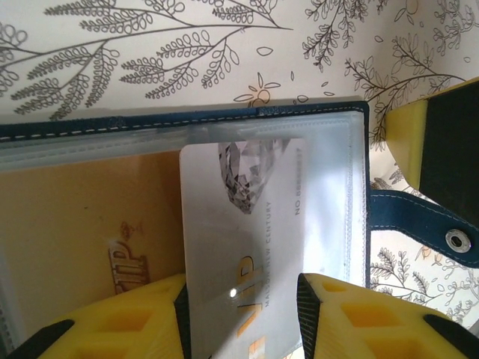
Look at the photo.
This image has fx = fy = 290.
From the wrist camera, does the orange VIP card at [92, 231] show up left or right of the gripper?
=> Left
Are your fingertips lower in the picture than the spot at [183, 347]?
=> No
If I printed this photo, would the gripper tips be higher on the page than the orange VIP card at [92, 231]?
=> No
